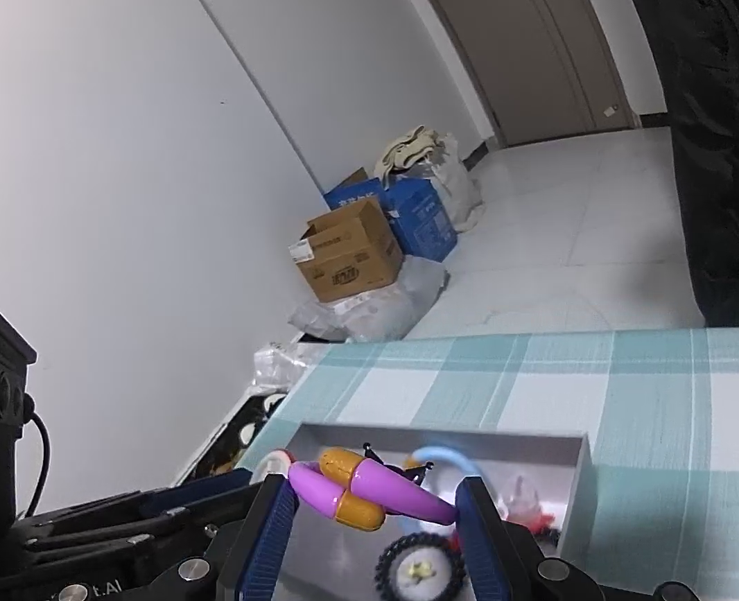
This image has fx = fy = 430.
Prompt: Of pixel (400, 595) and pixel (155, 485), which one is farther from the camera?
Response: pixel (155, 485)

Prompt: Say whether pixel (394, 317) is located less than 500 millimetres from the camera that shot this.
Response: nope

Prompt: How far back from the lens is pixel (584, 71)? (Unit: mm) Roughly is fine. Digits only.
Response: 1854

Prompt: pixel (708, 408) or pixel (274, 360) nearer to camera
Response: pixel (708, 408)

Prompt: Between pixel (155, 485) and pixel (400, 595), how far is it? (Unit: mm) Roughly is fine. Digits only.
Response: 1035

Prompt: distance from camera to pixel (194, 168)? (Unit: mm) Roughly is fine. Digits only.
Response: 1123

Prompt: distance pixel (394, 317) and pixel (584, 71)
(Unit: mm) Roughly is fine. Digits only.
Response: 1820

